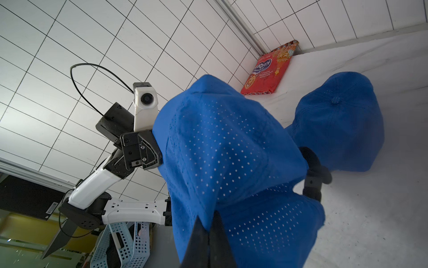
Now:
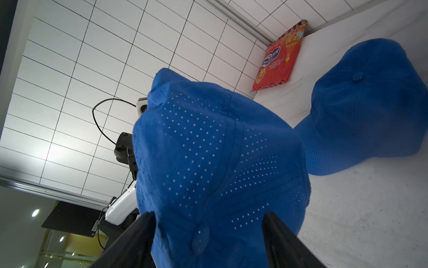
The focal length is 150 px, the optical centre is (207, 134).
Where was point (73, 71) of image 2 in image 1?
[49, 29]
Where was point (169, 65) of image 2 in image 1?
[163, 51]
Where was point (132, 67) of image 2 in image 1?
[122, 42]
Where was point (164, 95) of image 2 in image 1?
moved
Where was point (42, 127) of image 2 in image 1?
[0, 86]
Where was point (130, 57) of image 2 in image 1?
[122, 31]
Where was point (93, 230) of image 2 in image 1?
[48, 212]
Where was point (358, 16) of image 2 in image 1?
[340, 50]
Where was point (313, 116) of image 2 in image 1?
[294, 127]
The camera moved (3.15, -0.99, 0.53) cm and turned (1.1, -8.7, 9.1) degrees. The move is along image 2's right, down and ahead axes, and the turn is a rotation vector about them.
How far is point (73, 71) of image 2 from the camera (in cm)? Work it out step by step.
In image 1: (49, 29)
Lens distortion: small, but non-square pixels can throw off triangulation
Estimated depth ≈ 61.5 cm
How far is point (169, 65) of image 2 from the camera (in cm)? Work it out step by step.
In image 1: (163, 51)
Lens distortion: small, but non-square pixels can throw off triangulation
Estimated depth ≈ 69.1 cm
